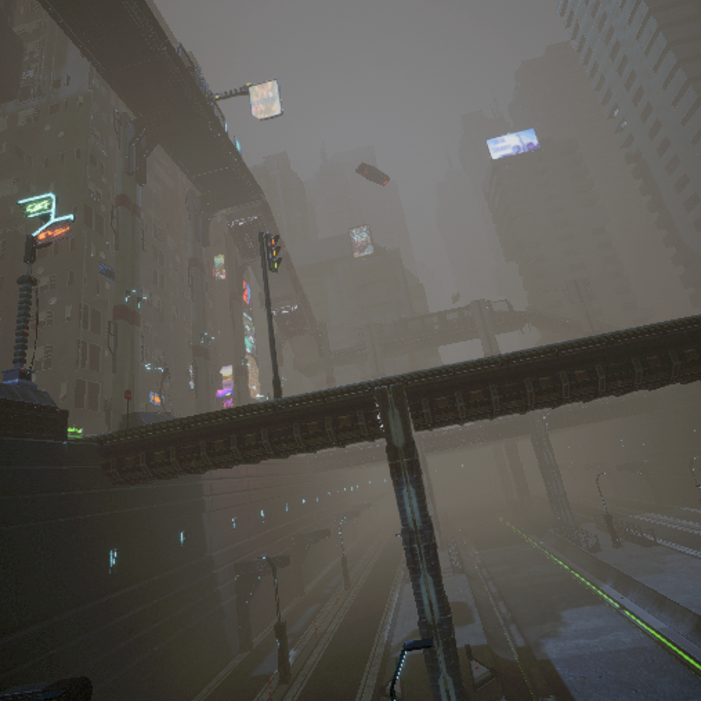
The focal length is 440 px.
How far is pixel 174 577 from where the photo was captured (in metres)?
23.3

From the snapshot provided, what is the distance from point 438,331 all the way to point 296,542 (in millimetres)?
37461

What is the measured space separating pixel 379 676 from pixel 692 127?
65710 mm

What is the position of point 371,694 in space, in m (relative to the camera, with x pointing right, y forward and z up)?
(0.89, 20.21, -14.63)

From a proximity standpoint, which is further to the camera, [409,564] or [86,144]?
[86,144]

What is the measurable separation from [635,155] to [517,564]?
6095 centimetres

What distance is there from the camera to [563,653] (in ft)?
76.3

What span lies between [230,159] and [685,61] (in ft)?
186

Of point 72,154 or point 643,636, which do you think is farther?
point 72,154

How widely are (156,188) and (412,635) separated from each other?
51.4 meters

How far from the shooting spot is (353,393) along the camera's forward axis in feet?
59.3

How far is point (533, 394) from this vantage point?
17.1 meters

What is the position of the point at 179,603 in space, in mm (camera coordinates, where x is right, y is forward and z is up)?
(-8579, 23303, -12507)

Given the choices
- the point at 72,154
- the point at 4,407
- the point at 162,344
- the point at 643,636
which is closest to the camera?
the point at 4,407

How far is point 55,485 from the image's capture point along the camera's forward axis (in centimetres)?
1699

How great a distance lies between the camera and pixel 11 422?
52.7 ft

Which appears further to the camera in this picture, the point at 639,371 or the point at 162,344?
the point at 162,344

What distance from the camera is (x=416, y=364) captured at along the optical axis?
78872mm

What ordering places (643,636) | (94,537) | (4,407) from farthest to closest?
1. (643,636)
2. (94,537)
3. (4,407)

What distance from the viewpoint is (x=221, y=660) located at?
87.9 ft

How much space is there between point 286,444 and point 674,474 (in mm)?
49498

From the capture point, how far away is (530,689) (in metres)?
20.1

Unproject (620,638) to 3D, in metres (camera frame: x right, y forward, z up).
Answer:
(13.78, 23.74, -14.56)
